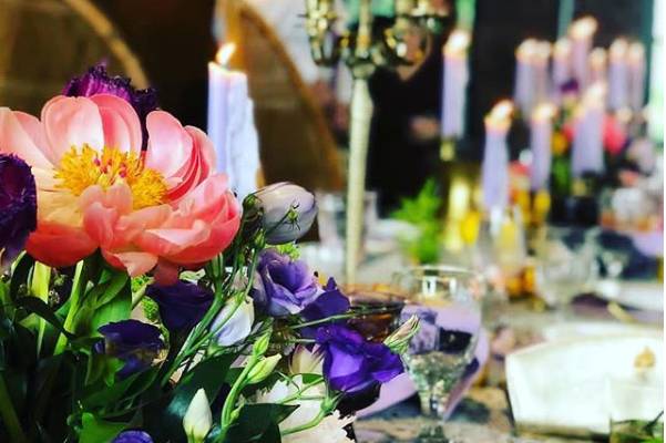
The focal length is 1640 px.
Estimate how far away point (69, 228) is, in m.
0.97
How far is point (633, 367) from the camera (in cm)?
157.3
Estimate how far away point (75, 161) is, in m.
1.00
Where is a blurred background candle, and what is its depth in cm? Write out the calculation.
Location: (233, 124)
Opposite edges: (221, 47), (244, 197)
Apparent size = sqrt((244 - 221)**2 + (197 - 47)**2) = 152 px
Physical size ~ 14.6 cm
Distance from the camera = focal length * physical size / apparent size = 1640 * 14.6 / 152 = 157.5 cm
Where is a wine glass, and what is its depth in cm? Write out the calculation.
Location: (440, 329)
Opposite edges: (436, 416), (443, 266)
Apparent size = sqrt((443 - 436)**2 + (416 - 266)**2) = 150 px
Physical size ~ 13.4 cm
Distance from the camera = focal length * physical size / apparent size = 1640 * 13.4 / 150 = 146.5 cm
